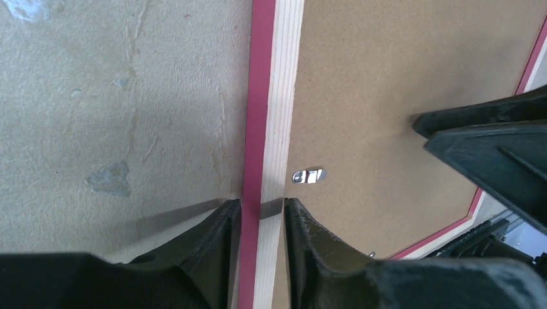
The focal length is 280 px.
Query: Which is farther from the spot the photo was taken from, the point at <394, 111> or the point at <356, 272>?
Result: The point at <394, 111>
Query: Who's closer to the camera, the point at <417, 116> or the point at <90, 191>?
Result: The point at <90, 191>
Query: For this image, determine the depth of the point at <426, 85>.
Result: 20.0 centimeters
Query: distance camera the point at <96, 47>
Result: 9.9 centimeters
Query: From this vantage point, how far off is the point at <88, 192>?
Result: 11.4 centimeters
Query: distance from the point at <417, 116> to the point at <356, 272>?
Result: 20.4 centimeters
